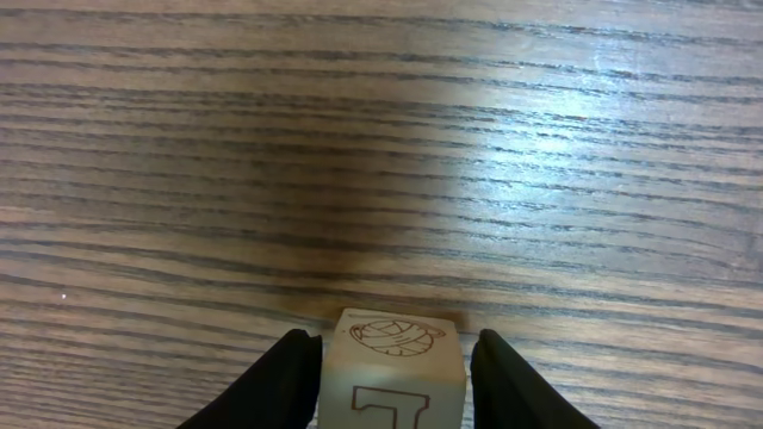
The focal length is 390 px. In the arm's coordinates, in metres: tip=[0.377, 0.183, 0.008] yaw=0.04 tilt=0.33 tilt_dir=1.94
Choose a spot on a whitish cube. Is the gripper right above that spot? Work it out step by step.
Whitish cube: pixel (394, 340)
Where the gripper would land: (378, 352)
Error right in the picture ≈ 0.004 m
Error up in the picture ≈ 0.004 m
Picture right, in the arm's axes = (cos(yaw), sin(yaw)) = (cos(0.04), sin(0.04)) = (0.999, 0.040)
Picture up, in the arm's axes = (-sin(yaw), cos(yaw)) = (-0.040, 0.999)
Move = error right * picture right + error up * picture up = 0.004 * (0.999, 0.040) + 0.004 * (-0.040, 0.999) = (0.004, 0.004) m
Goal = tip + move = (0.377, 0.183) + (0.004, 0.004) = (0.381, 0.187) m
Distance to move = sqrt(0.004^2 + 0.004^2) = 0.006 m
Lined up (within 0.02 m)? 0.006 < 0.02, so yes
